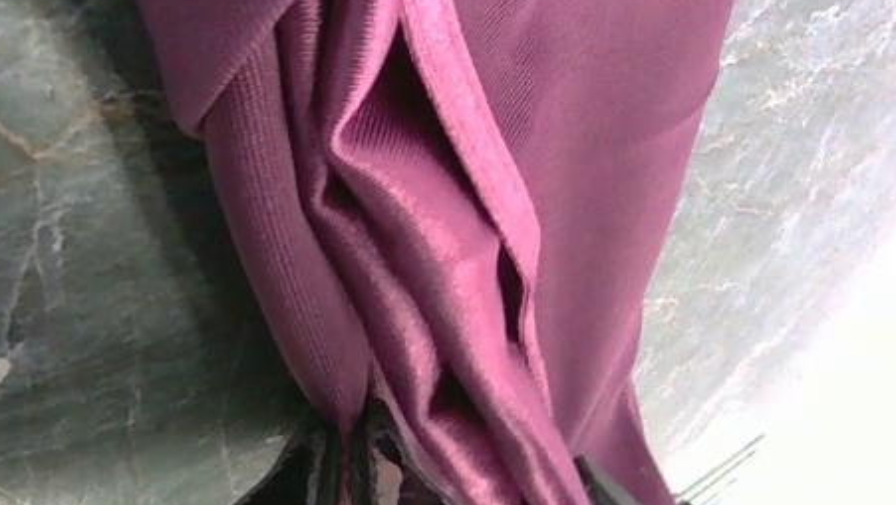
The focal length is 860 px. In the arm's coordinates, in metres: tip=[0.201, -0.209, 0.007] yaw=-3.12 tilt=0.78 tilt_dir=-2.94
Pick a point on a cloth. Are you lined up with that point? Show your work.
Cloth: pixel (438, 0)
Going straight down, the gripper lands at: (330, 407)
Gap right in the image ≈ 0.011 m
Gap up in the image ≈ 0.073 m
Image right, in the arm's axes = (cos(yaw), sin(yaw)) = (cos(-3.12), sin(-3.12)) = (-1.000, -0.022)
Image up, in the arm's axes = (-sin(yaw), cos(yaw)) = (0.022, -1.000)
Move = gap right × image right + gap up × image up = 0.011 × (-1.000, -0.022) + 0.073 × (0.022, -1.000) = (-0.009, -0.073) m
Target = tip + move = (0.201, -0.209) + (-0.009, -0.073) = (0.192, -0.282) m
Distance to move = √((-0.009)² + (-0.073)²) = 0.074 m
Lined up (within 0.02 m)? 0.074 ≥ 0.02, so no
